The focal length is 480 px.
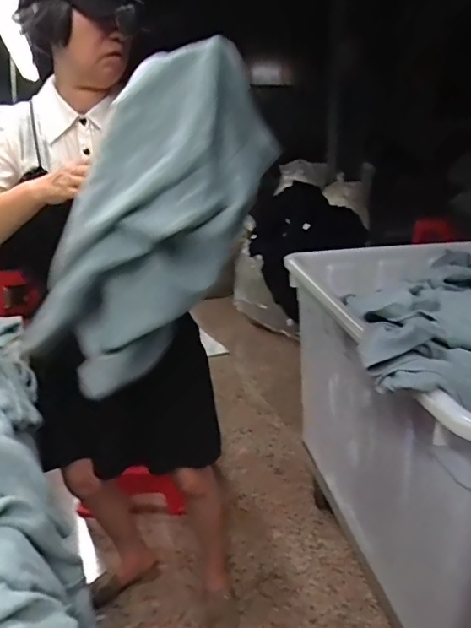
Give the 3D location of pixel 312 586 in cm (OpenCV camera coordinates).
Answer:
(21.8, 77.0, 137.0)

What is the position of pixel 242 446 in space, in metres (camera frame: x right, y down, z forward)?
(0.029, 0.536, 1.963)

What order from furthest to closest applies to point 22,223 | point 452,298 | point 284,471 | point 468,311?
1. point 284,471
2. point 452,298
3. point 468,311
4. point 22,223

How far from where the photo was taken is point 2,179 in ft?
2.85

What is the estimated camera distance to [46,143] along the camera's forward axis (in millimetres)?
888

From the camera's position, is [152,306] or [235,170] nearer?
[235,170]

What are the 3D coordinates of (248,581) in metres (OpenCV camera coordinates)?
(0.037, 0.761, 1.376)

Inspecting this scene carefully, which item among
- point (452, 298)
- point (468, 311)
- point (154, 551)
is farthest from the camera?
point (154, 551)

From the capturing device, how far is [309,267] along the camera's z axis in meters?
1.53

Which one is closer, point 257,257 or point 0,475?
point 0,475

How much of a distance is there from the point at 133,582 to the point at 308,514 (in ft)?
1.97

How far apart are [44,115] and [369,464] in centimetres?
96.9

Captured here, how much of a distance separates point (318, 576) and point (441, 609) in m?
0.49

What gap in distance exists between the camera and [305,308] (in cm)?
136.7

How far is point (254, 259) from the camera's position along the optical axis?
8.880ft

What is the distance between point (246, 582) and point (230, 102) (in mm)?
1276

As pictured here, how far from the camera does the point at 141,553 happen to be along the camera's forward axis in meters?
1.36

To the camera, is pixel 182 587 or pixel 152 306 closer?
pixel 152 306

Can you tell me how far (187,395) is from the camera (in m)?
1.10

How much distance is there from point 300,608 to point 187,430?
2.063 ft

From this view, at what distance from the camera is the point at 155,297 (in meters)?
0.73

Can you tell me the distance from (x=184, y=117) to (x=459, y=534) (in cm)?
83.2

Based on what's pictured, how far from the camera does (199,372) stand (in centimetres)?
108.8
